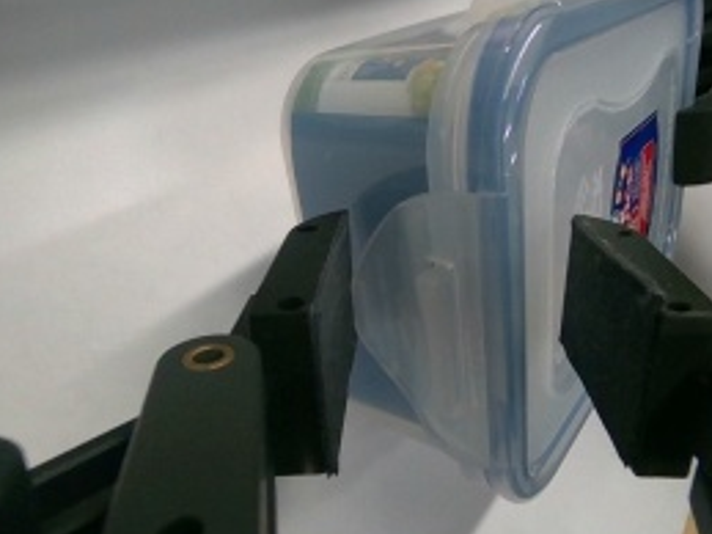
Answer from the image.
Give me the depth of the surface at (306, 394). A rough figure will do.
Roughly 3 in from the viewpoint.
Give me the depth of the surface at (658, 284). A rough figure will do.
Roughly 3 in from the viewpoint.
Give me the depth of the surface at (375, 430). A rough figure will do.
Roughly 6 in from the viewpoint.
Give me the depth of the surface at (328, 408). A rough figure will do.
Roughly 3 in from the viewpoint.
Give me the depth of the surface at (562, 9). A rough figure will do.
Roughly 4 in from the viewpoint.
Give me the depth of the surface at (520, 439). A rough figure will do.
Roughly 4 in from the viewpoint.
